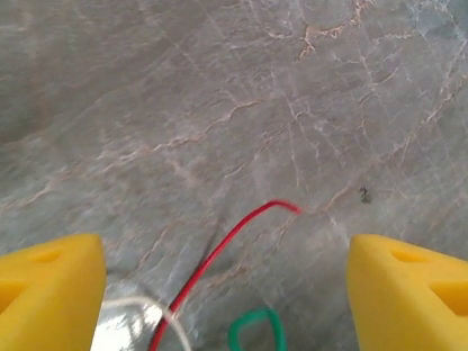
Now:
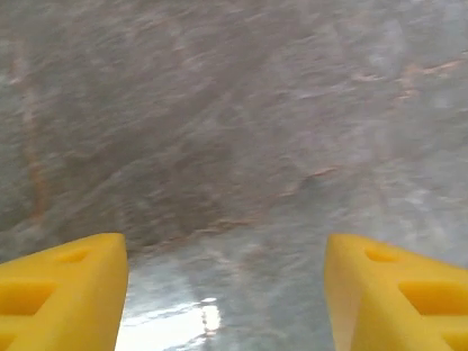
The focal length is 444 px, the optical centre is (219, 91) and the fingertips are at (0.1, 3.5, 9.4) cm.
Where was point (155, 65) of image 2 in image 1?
[125, 21]
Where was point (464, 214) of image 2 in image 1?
[353, 139]
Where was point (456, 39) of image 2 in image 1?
[341, 10]
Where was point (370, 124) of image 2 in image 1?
[283, 70]
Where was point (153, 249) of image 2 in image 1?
[127, 158]
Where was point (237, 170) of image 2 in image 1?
[187, 100]
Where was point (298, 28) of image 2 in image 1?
out of view
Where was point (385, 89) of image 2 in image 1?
[292, 44]
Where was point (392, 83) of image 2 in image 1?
[297, 40]
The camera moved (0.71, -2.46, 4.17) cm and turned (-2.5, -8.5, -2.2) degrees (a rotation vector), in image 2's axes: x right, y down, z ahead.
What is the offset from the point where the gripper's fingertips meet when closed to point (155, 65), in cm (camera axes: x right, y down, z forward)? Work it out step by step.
In image 1: (125, 21)
Lens distortion: small
With the camera's turn undone = (125, 21) rotated by (2.5, 8.5, 2.2) degrees = (195, 0)
Parallax in y = 0 - 65 = -65 px
Pixels from centre = 0 - 91 = -91 px
Depth = (focal length × move down - pixels from centre × move ahead) / parallax = (444 × (-2.46) - (-91) × 4.17) / (-65) = (-1092.24 - (-379.47)) / (-65) = -712.77 / (-65) = 11.0 cm
Right of the camera = (x - centre x) × depth / focal length = (155 - 219) × 11.0 / 444 = -1.6 cm
Down from the camera = (y - centre y) × depth / focal length = (65 - 91) × 11.0 / 444 = -0.6 cm
From the fingertips = (right, down, depth) - fingertips = (-1.6, -0.6, 11.0) - (0.1, 3.5, 9.4) = (-1.7, -4.1, 1.6) cm
Between the fingers? no
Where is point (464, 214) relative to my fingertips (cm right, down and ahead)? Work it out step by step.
In image 1: (353, 139)
Lens distortion: small
With the camera's turn undone = (353, 139) rotated by (2.5, 8.5, 2.2) degrees = (426, 128)
Parallax in y = 128 - 214 = -86 px
Pixels from centre = 128 - 91 = 37 px
Depth = (focal length × move down - pixels from centre × move ahead) / parallax = (444 × (-2.46) - 37 × 4.17) / (-86) = (-1092.24 - 154.29) / (-86) = -1246.53 / (-86) = 14.5 cm
Right of the camera = (x - centre x) × depth / focal length = (464 - 219) × 14.5 / 444 = 8.0 cm
Down from the camera = (y - centre y) × depth / focal length = (214 - 91) × 14.5 / 444 = 4.0 cm
From the fingertips = (right, down, depth) - fingertips = (8.0, 4.0, 14.5) - (0.1, 3.5, 9.4) = (7.9, 0.5, 5.1) cm
Between the fingers? no
